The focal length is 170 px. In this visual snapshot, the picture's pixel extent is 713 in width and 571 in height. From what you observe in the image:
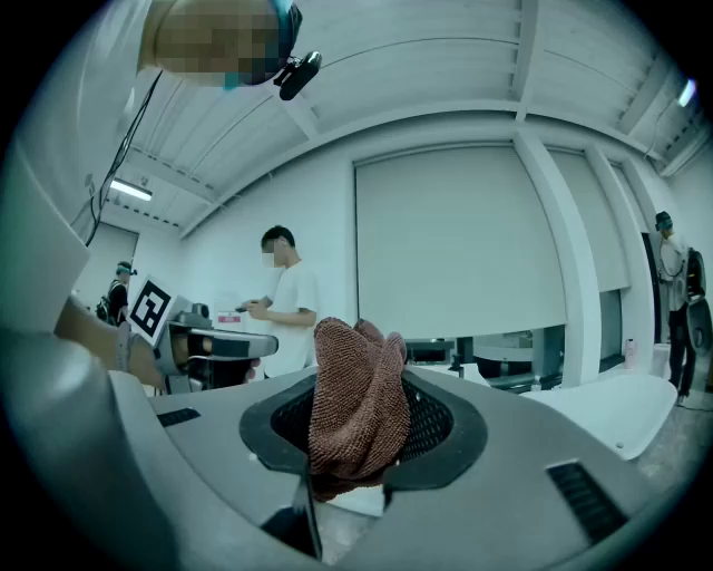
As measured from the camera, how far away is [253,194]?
5.721 ft

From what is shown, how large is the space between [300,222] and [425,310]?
1212 millimetres

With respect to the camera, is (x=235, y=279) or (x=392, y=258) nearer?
(x=392, y=258)

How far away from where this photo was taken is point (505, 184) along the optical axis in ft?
3.082

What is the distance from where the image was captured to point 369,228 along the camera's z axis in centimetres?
130.0

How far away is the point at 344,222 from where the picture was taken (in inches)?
46.82

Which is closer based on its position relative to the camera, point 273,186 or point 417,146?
point 417,146

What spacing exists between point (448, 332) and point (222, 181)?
3.048 m

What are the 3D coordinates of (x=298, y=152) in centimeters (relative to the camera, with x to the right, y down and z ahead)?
(-61.2, -129.2, 135.3)

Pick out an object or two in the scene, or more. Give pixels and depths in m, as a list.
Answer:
- cloth (359, 384): 0.080 m

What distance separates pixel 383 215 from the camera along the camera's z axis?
126.6 centimetres

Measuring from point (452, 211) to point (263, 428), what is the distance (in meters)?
1.370

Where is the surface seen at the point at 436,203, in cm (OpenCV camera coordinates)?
(56.2, -59.7, 112.3)

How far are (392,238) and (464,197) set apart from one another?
2.041 feet

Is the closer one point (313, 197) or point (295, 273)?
point (295, 273)

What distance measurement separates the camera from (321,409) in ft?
0.223

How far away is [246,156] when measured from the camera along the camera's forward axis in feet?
4.674

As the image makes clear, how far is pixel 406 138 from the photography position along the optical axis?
1135 millimetres
